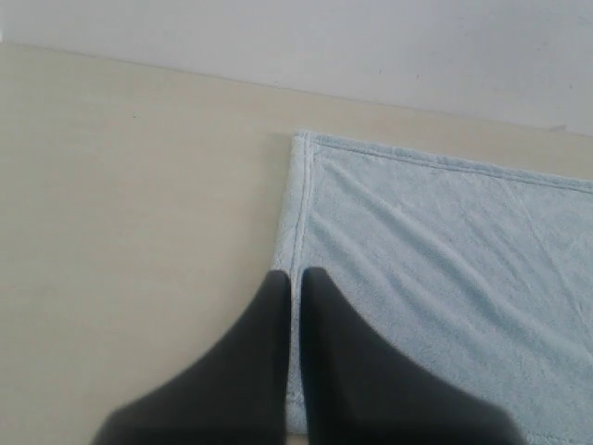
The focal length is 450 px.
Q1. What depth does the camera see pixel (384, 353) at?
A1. 7.6 cm.

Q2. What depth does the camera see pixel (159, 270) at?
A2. 35.4 cm.

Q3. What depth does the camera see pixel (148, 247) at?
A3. 37.1 cm.

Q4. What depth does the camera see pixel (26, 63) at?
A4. 62.2 cm.

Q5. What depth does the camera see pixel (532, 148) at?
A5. 60.6 cm.

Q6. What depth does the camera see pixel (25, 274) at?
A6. 33.2 cm.

